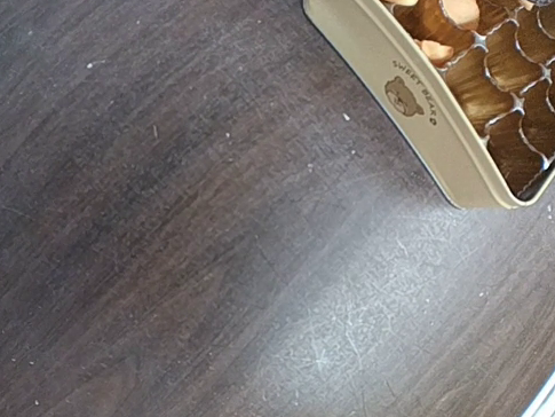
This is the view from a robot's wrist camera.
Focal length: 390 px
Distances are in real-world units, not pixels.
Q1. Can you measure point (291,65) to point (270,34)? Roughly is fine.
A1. 23 millimeters

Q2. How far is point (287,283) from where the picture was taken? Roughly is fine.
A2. 213 millimeters

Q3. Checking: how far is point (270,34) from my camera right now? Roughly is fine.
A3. 216 millimeters

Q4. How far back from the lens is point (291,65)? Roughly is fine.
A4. 218 millimeters

